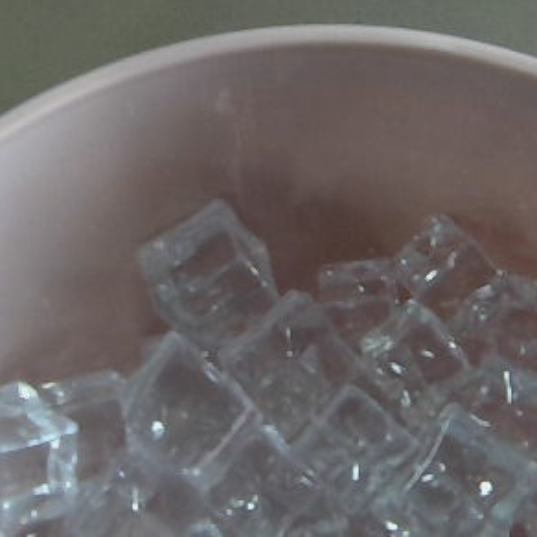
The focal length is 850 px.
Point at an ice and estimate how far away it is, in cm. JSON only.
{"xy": [208, 271], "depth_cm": 19.3}
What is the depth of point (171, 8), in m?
0.25
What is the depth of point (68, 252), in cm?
18.0
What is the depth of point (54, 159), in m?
0.15
